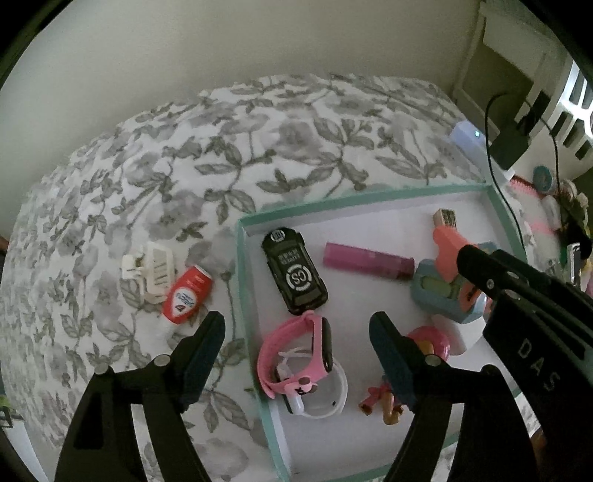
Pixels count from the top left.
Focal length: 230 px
1. Check whether the distance from the camera to the pink watch near column 297, row 356 exceeds 5.9 cm. Return JSON.
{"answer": true}
2. Check whether the distance from the camera to the tray near column 375, row 196 exceeds 11 cm. Return JSON.
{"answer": true}
3. Check whether the distance from the camera to the surface at column 301, row 115 exceeds 50 cm. Return JSON.
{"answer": false}
4. Check whether the distance from the camera to the red bottle near column 187, row 293 exceeds 8 cm. Return JSON.
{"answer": true}
5. Check whether the distance from the camera to the bed near column 259, row 141 exceeds 40 cm. Return JSON.
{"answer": false}
